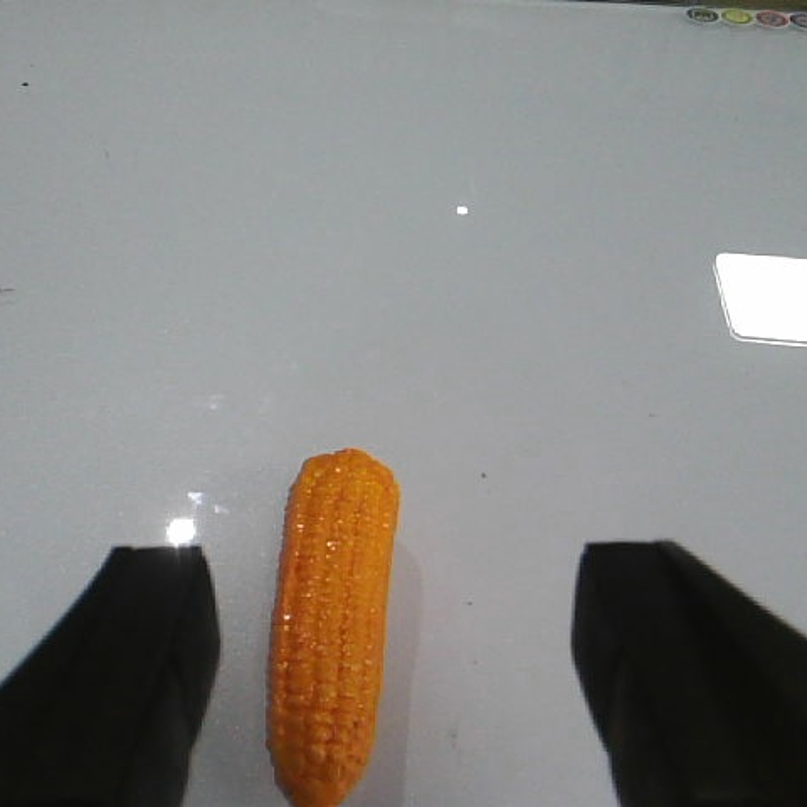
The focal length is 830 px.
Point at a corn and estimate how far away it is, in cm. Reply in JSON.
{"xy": [325, 671], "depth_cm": 28.3}
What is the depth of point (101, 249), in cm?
47.8
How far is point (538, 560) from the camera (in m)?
0.354
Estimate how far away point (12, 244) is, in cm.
48.0
